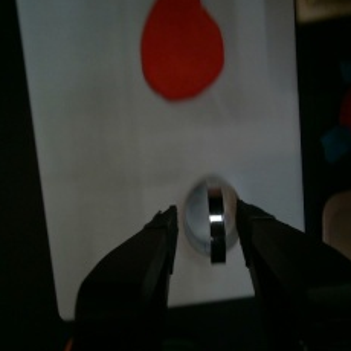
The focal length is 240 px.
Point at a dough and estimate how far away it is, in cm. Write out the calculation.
Location: (182, 45)
Endpoints: (141, 46), (222, 46)
Size in the image = 222 - 141 = 81 px
Actual size ≈ 8.1 cm
Depth = focal length · actual size / size in the image = 240 · 8.1 / 81 = 24.0 cm
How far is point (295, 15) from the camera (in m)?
0.238
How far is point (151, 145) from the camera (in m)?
0.248
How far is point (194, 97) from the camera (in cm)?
24.4
